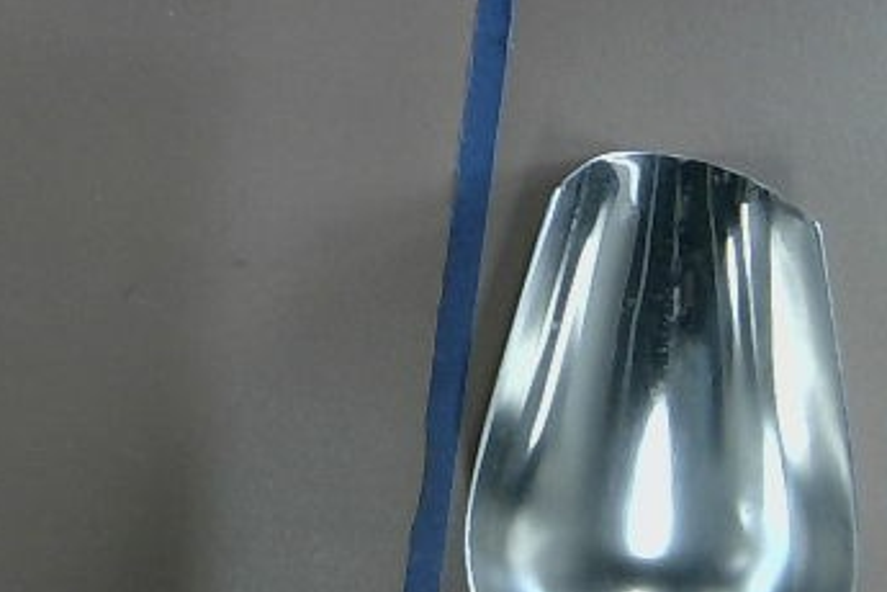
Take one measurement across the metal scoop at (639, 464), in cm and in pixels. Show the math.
Real size ≈ 9.7 cm
Edge pixels: (476, 464), (852, 464)
Size in pixels = 852 - 476 = 376 px
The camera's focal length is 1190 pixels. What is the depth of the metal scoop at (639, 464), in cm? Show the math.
Depth = focal length · real size / size in pixels = 1190 · 9.7 / 376 = 30.7 cm
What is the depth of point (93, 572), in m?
0.340
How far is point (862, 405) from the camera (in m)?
0.329
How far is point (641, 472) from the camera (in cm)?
31.5
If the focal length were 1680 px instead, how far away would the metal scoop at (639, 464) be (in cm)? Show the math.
Depth = focal length · real size / size in pixels = 1680 · 9.7 / 376 = 43.3 cm
